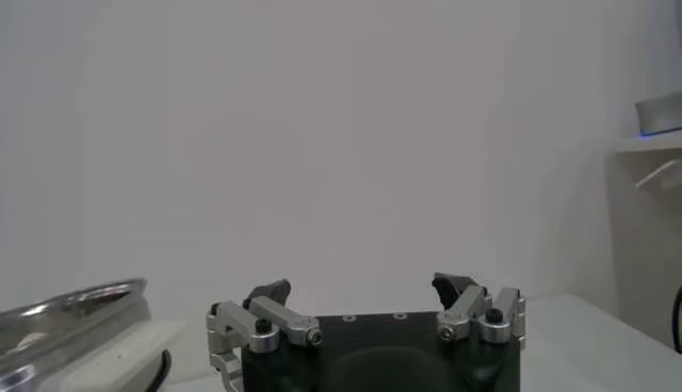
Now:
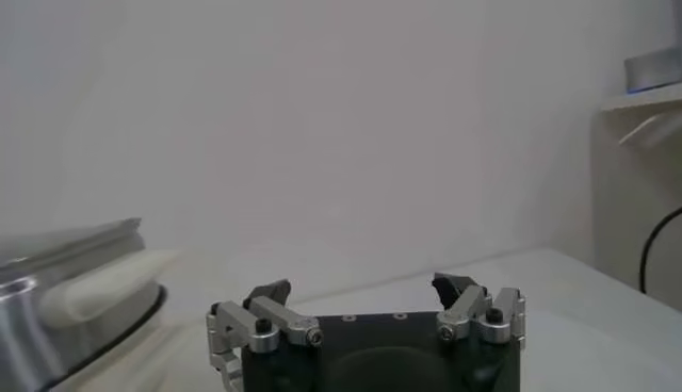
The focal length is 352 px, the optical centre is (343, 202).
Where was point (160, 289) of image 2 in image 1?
[163, 357]
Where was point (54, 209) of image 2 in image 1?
[64, 257]
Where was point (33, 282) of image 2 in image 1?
[29, 372]
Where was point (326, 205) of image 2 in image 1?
[336, 251]
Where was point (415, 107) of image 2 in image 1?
[424, 152]
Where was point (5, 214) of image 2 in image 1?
[15, 262]
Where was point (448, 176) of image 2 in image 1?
[460, 221]
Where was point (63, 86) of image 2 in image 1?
[78, 137]
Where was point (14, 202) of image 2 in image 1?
[24, 250]
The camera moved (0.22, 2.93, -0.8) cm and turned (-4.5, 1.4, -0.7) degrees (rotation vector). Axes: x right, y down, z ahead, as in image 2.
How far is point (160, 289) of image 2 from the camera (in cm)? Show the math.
In image 1: (163, 357)
Lens distortion: small
Without the rotation = (163, 357) rotated by (4.5, -1.4, 0.7) degrees = (156, 325)
Disparity in y = 325 - 289 = 36 px
Pixels from centre = 325 - 202 = 123 px
Depth = (focal length * move down - pixels from centre * move ahead) / disparity = (352 * 2.93 - 123 * (-0.8)) / 36 = (1031.36 - (-98.4)) / 36 = 1129.76 / 36 = 31.4 cm
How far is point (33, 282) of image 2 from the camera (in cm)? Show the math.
In image 1: (29, 372)
Lens distortion: small
Without the rotation = (29, 372) rotated by (4.5, -1.4, 0.7) degrees = (22, 339)
Disparity in y = 339 - 282 = 57 px
Pixels from centre = 339 - 202 = 137 px
Depth = (focal length * move down - pixels from centre * move ahead) / disparity = (352 * 2.93 - 137 * (-0.8)) / 57 = (1031.36 - (-109.6)) / 57 = 1140.96 / 57 = 20.0 cm
